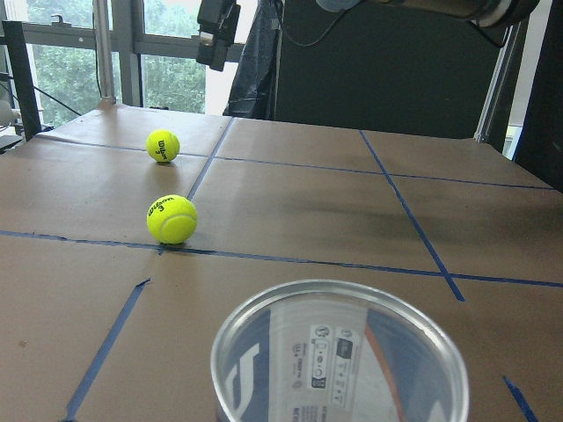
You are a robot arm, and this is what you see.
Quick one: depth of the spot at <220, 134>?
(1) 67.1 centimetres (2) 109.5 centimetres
(2) 109.5 centimetres
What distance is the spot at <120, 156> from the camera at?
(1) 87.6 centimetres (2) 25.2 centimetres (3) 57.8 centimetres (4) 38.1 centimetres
(1) 87.6 centimetres
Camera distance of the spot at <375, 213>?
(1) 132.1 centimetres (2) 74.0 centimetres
(2) 74.0 centimetres
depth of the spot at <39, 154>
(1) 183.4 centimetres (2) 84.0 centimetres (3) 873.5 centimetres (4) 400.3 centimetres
(2) 84.0 centimetres
